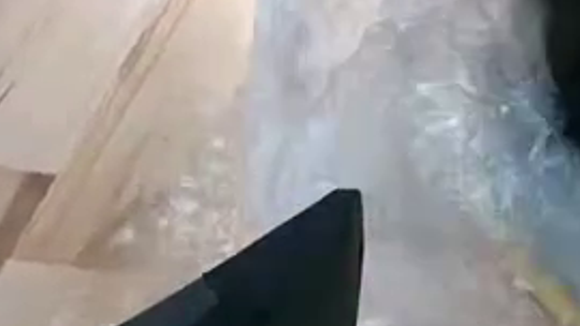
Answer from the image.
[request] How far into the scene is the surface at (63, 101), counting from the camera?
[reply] 0.264 metres
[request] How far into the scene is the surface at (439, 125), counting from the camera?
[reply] 0.134 metres
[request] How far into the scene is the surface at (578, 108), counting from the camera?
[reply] 0.116 metres
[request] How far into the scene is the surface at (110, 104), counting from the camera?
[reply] 0.262 metres
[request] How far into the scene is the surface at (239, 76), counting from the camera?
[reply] 0.265 metres
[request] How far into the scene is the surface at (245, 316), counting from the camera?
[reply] 0.069 metres
